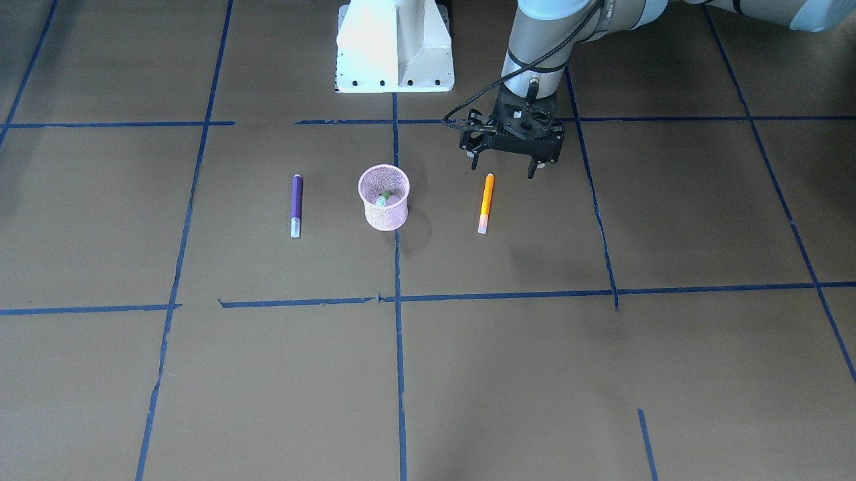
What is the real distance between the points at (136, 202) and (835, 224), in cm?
139.0
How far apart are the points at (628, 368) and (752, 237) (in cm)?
39.1
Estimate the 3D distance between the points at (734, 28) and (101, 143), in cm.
150.0
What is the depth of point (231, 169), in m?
0.929
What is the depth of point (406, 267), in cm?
86.1
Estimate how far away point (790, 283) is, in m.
0.882
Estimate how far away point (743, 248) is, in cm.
91.2
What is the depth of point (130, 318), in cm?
79.8
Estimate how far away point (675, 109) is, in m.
1.057
